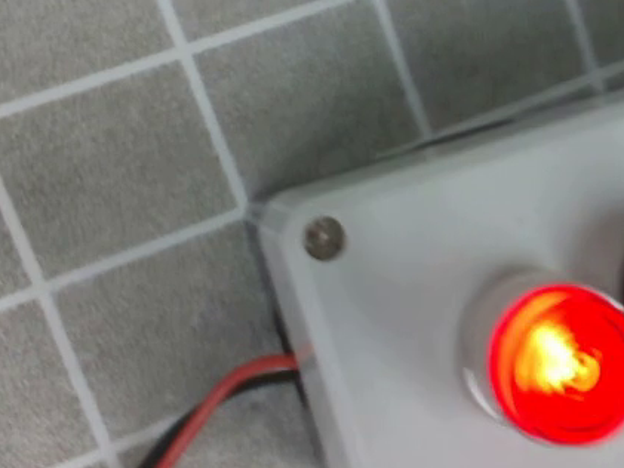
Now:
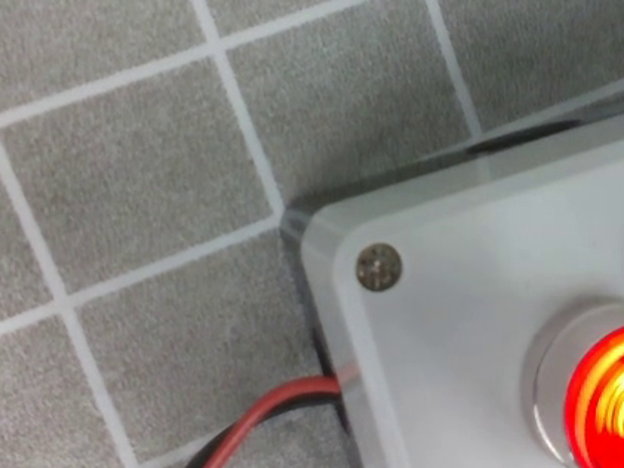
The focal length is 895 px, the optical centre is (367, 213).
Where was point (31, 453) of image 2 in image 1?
[10, 431]
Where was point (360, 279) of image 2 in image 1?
[307, 249]
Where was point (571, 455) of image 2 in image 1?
[498, 406]
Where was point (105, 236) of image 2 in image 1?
[81, 226]
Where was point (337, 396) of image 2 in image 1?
[296, 373]
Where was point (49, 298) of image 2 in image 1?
[28, 283]
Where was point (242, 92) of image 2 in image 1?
[208, 94]
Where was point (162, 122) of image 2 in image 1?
[134, 120]
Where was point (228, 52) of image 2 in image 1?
[195, 56]
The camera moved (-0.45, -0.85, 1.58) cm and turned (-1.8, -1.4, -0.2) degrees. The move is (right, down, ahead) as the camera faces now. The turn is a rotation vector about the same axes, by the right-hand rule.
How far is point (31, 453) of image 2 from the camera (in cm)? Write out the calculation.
Same point in image 1: (10, 431)
Lens distortion: small
Corrected for the turn = (10, 431) rotated by (1.8, 1.4, 0.2) degrees = (37, 398)
Parallax in y = 398 − 453 = -55 px
Pixels from centre = 398 − 213 = 185 px
Depth = (focal length × move down − pixels from centre × move ahead) / parallax = (895 × (-0.85) − 185 × 1.58) / (-55) = (-760.75 − 292.3) / (-55) = -1053.05 / (-55) = 19.1 cm
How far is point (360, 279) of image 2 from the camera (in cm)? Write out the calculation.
Same point in image 1: (307, 249)
Lens distortion: small
Corrected for the turn = (307, 249) rotated by (1.8, 1.4, 0.2) degrees = (329, 221)
Parallax in y = 221 − 279 = -58 px
Pixels from centre = 221 − 213 = 8 px
Depth = (focal length × move down − pixels from centre × move ahead) / parallax = (895 × (-0.85) − 8 × 1.58) / (-58) = (-760.75 − 12.64) / (-58) = -773.39 / (-58) = 13.3 cm
